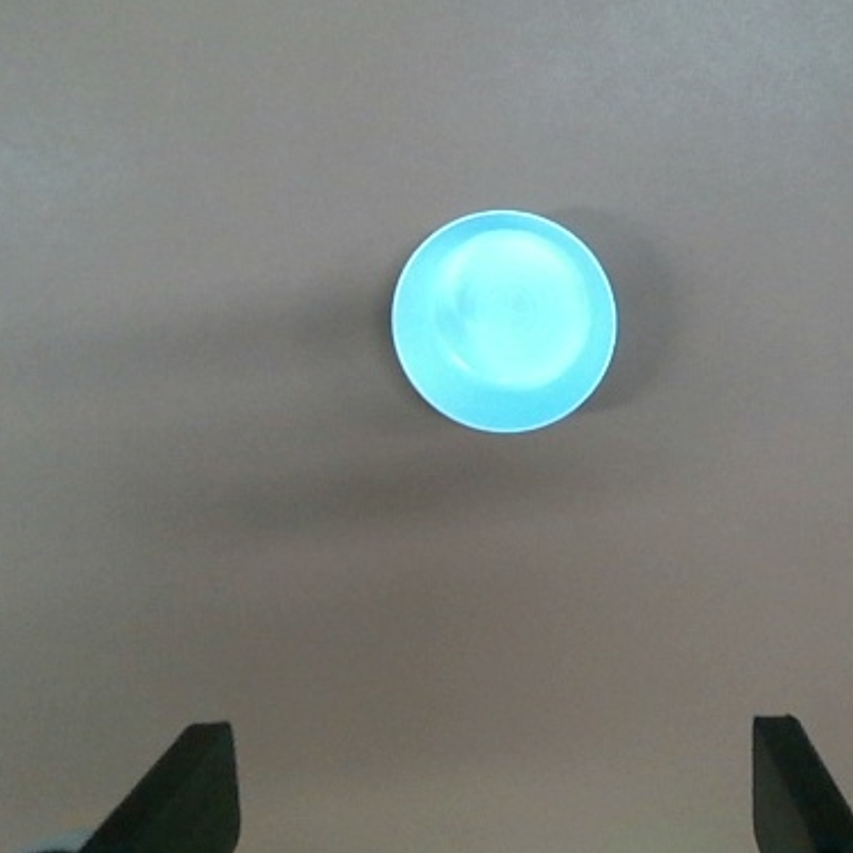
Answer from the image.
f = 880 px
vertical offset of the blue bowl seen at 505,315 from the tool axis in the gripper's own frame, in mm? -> It's 77 millimeters up.
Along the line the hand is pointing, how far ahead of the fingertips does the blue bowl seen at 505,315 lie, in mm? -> Looks like 363 millimeters.
